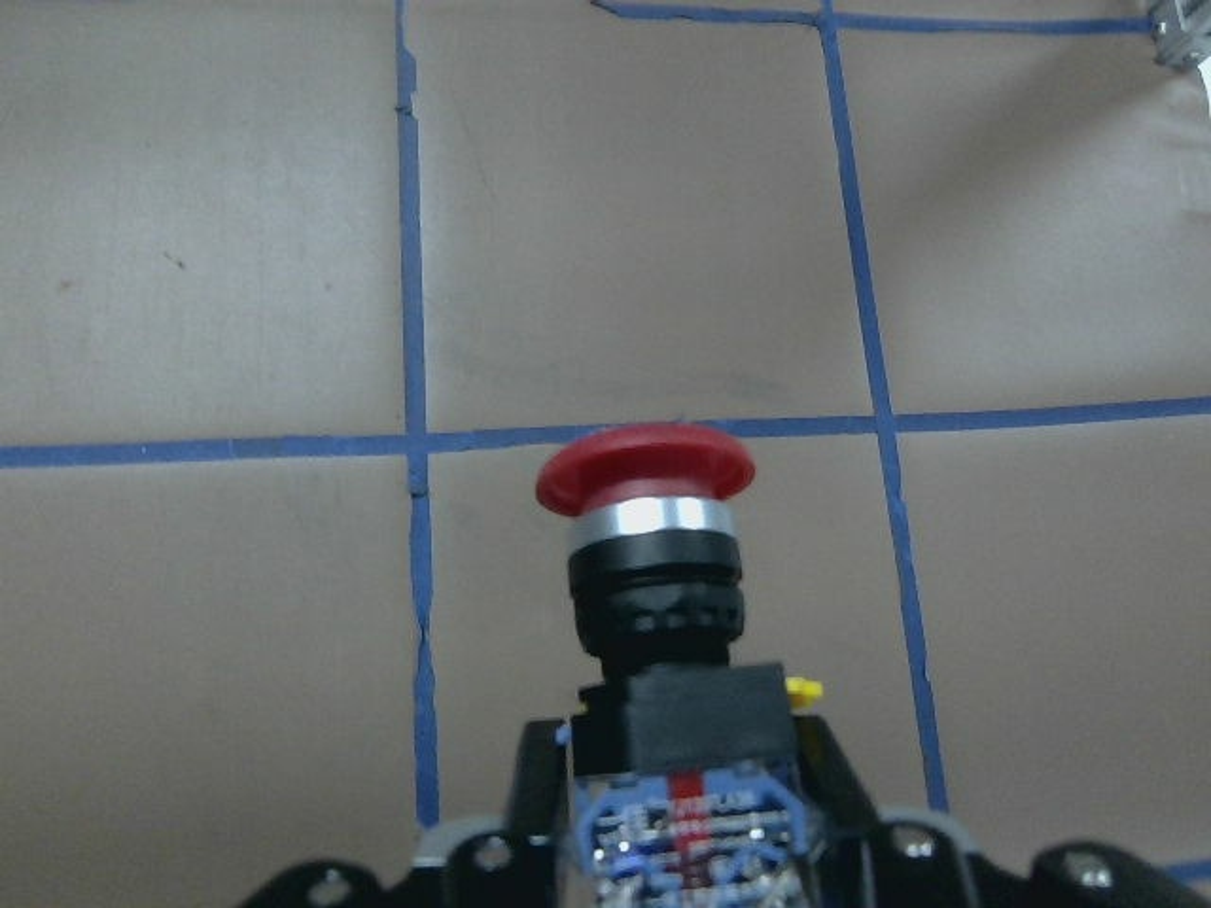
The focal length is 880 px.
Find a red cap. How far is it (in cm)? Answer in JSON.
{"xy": [663, 458], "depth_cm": 16.1}
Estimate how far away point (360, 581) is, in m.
0.407
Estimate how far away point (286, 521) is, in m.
0.408
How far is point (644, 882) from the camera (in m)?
0.126
